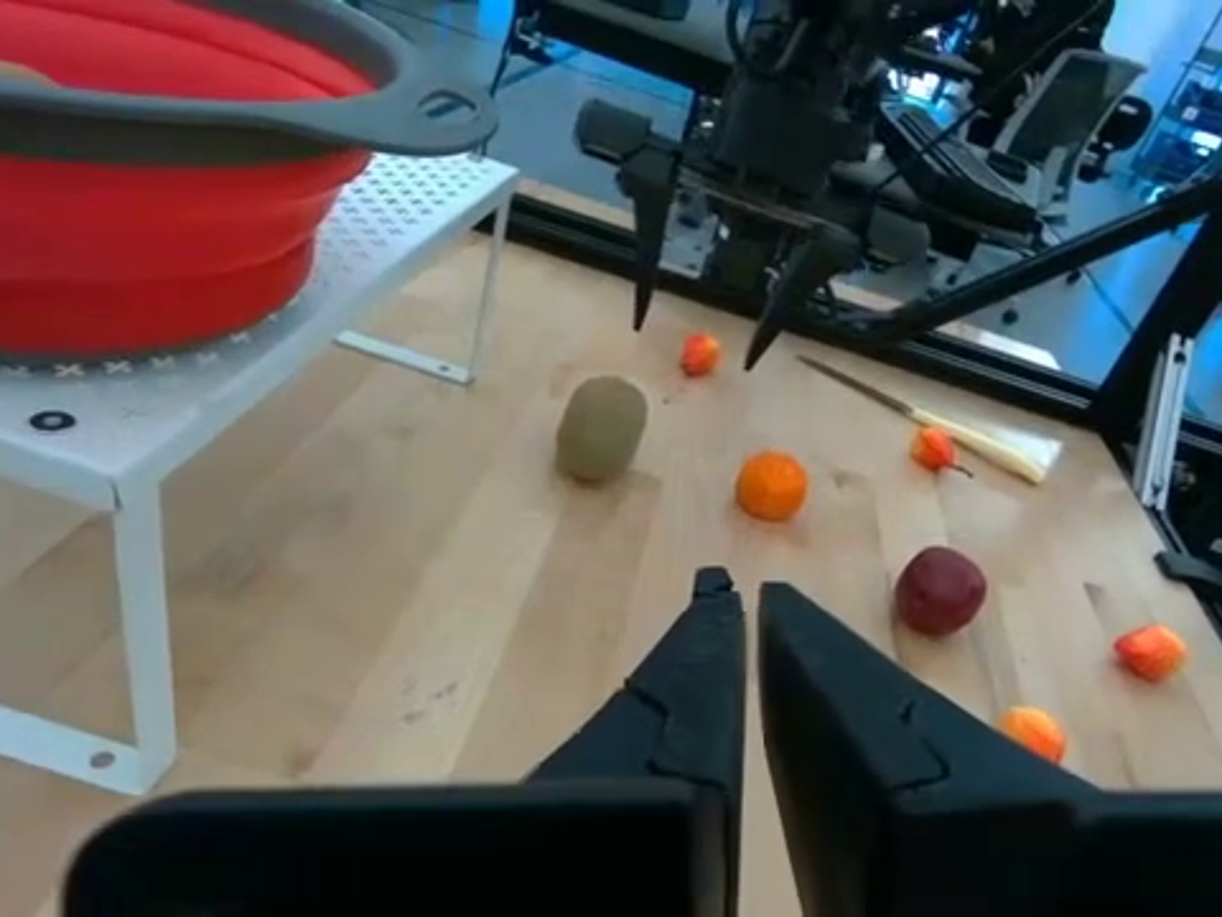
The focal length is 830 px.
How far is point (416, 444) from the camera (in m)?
0.458
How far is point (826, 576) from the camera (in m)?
0.464
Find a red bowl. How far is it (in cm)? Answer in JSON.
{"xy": [92, 192], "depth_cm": 17.0}
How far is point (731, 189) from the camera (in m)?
0.397
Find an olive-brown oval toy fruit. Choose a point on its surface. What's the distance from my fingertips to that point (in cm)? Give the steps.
Where the fingertips would meet: at (745, 611), depth ≈ 11.0 cm
Olive-brown oval toy fruit: at (602, 421), depth ≈ 46.2 cm
Forward = object depth - fingertip depth = 46.2 - 11.0 = 35.2 cm
Right of the fingertips ≈ -4.7 cm
Down from the fingertips ≈ -4.4 cm
Distance = √(forward² + right² + down²) = √(35.2² + (-4.7)² + (-4.4)²) = 35.8 cm
